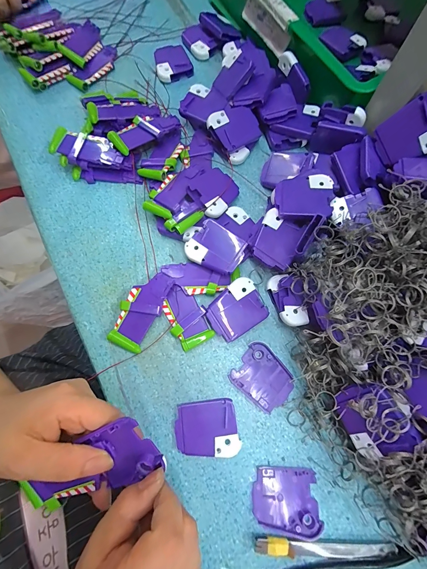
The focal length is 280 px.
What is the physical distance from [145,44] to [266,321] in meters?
0.453

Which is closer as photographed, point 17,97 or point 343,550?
point 343,550

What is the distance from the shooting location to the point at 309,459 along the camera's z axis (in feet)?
0.902

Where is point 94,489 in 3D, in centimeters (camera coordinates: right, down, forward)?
(-9.2, 15.8, 21.5)

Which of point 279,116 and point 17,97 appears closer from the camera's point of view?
point 279,116

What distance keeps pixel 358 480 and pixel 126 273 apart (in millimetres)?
319

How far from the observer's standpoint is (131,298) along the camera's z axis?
0.304 metres

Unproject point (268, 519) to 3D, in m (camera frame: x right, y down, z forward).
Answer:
(0.050, 0.215, 0.254)

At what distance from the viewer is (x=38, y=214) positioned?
1.146 feet

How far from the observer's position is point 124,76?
40.9cm

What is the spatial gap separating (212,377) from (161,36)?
1.660 ft

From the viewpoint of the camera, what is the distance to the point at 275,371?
0.296 m

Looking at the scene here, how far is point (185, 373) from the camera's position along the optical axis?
0.975ft

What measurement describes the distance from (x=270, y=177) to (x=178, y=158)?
12.1 centimetres

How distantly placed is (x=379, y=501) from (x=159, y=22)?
67.7 centimetres

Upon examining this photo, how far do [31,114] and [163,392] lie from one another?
0.420m

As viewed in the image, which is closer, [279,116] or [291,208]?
[291,208]

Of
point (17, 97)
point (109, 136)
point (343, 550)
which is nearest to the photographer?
point (343, 550)

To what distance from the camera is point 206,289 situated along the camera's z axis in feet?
1.023

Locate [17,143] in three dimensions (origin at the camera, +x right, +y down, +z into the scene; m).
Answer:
(-0.263, -0.189, 0.374)

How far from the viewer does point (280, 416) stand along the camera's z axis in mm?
286

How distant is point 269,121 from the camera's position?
358 mm

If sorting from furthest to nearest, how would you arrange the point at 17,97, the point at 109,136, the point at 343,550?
the point at 17,97 > the point at 109,136 > the point at 343,550
